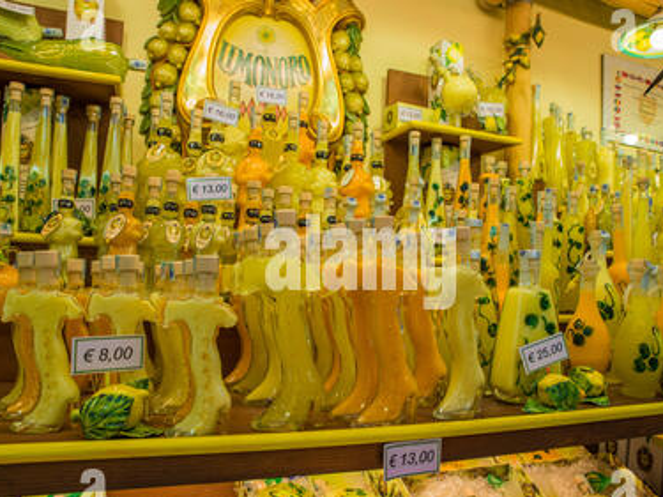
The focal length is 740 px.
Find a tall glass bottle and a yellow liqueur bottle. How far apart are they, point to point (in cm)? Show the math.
Tall glass bottle: pixel (11, 154), depth ≈ 144.5 cm
Yellow liqueur bottle: pixel (39, 168), depth ≈ 146.6 cm
Difference across the image ≈ 5.2 cm
Depth difference = 146.6 - 144.5 = 2.1 cm
Total distance = sqrt(difference across the image^2 + depth difference^2) = sqrt(5.2^2 + 2.1^2) = 5.6 cm
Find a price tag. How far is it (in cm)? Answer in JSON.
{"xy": [106, 354], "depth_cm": 99.0}
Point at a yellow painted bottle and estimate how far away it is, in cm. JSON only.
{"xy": [639, 338], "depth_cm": 131.2}
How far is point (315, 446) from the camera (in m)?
1.03
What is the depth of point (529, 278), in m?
1.24
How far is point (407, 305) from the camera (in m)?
1.12
